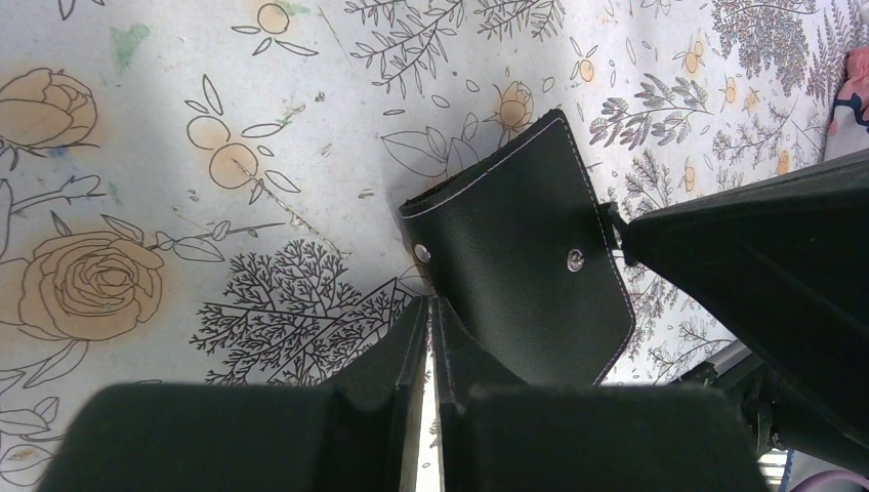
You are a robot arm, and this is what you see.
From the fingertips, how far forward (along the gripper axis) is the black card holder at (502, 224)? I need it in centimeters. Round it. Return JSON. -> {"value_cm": 2}
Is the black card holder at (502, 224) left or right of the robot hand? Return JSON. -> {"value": "right"}
